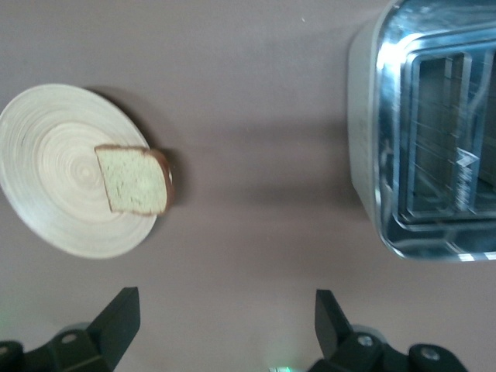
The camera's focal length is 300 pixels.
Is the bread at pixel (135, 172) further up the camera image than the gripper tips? yes
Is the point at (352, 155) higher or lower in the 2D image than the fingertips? higher
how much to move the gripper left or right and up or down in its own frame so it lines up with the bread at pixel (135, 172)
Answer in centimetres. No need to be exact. 16cm to the left, then 5cm up
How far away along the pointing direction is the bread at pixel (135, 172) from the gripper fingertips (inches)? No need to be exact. about 12in
